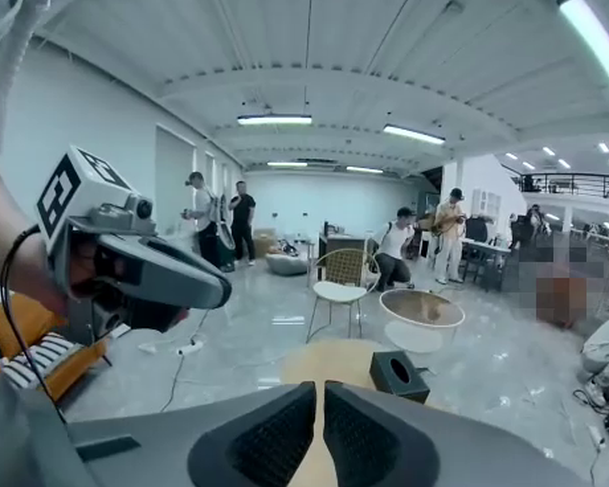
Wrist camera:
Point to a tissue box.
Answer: column 400, row 376
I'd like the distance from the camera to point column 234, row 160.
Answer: 5.18 m
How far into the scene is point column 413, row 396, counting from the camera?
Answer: 0.40 m
